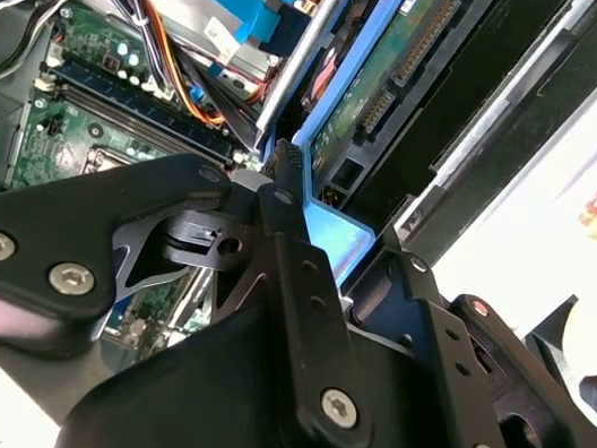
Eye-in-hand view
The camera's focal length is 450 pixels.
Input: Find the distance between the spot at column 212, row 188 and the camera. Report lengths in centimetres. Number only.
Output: 10.9
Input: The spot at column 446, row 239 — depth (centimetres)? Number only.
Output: 20.8
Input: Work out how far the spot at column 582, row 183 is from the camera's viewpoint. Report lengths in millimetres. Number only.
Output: 389
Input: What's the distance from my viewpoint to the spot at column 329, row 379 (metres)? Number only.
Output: 0.069
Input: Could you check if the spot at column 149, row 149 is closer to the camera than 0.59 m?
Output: yes
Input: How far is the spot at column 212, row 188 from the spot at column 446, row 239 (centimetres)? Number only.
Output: 13.4
